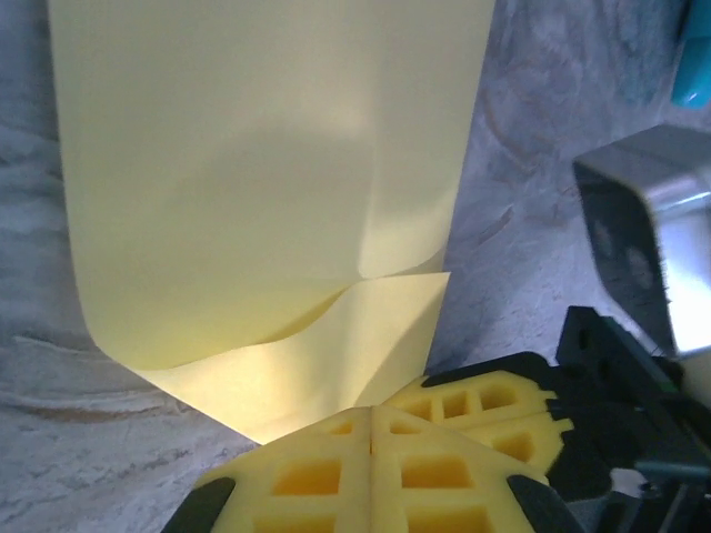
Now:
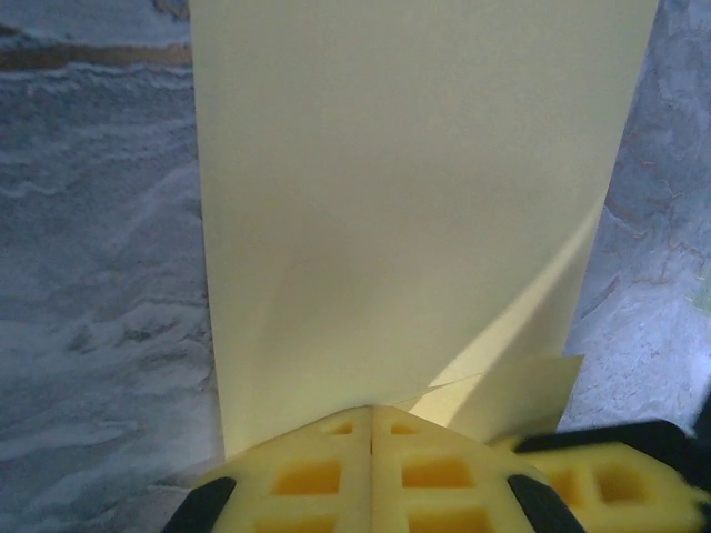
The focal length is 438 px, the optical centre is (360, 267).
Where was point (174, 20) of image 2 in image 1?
out of view
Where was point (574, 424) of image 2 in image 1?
[484, 356]
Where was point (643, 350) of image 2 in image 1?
[545, 291]
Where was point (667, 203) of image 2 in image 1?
[552, 144]
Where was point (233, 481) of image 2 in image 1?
on the gripper
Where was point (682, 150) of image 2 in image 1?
[560, 94]
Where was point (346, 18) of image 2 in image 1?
out of view
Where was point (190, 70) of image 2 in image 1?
out of view
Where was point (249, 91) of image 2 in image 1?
out of view
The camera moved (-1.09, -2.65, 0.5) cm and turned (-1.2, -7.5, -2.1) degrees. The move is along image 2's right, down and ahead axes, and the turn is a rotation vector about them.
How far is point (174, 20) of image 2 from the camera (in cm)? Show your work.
Match in image 1: out of view, so can't triangulate
Depth ≈ 5.0 cm
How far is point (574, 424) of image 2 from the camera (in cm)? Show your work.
Match in image 1: (484, 356)
Lens distortion: small
With the camera's turn undone = (484, 356) rotated by (1.2, 7.5, 2.1) degrees = (545, 356)
Disparity in y = 356 - 424 = -68 px
Pixels from centre = 356 - 267 = 89 px
Depth = (focal length · move down - pixels from centre · move ahead) / disparity = (438 · (-2.65) - 89 · 0.5) / (-68) = (-1160.7 - 44.5) / (-68) = -1205.2 / (-68) = 17.7 cm
